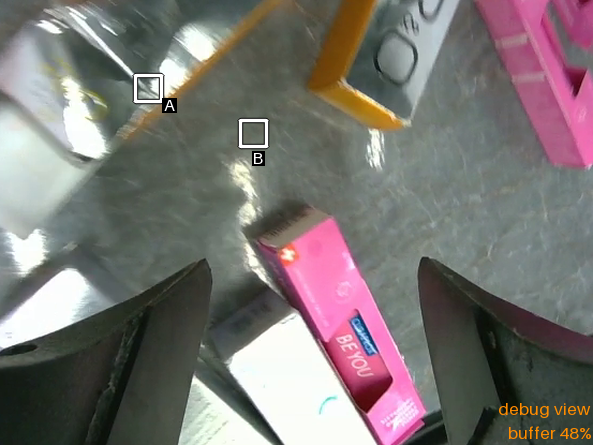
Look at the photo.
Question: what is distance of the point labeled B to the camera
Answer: Around 23.0 cm.

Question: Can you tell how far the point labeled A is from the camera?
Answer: Around 17.0 cm.

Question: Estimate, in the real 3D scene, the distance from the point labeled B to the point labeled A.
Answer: Around 7.0 cm.

